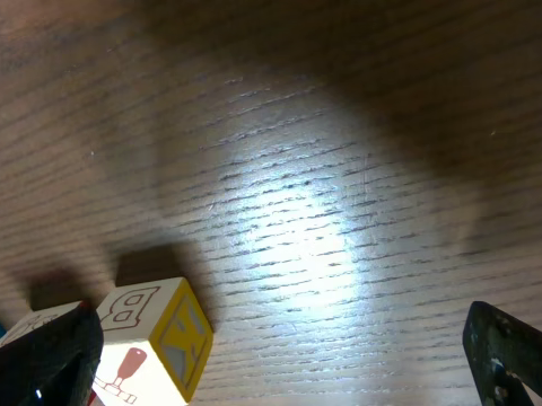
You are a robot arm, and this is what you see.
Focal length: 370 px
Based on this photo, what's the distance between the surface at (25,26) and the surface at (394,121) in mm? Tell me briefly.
About 101 mm.
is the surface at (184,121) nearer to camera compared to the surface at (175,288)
Yes
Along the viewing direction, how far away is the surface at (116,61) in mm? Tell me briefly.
98 mm from the camera.
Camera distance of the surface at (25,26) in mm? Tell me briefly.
I'd say 98 mm.
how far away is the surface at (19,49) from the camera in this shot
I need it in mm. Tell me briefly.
It's about 101 mm away.
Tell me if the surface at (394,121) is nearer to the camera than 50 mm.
No
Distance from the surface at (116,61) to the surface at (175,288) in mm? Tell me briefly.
Looks like 72 mm.
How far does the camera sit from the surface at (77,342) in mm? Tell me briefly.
About 86 mm from the camera.
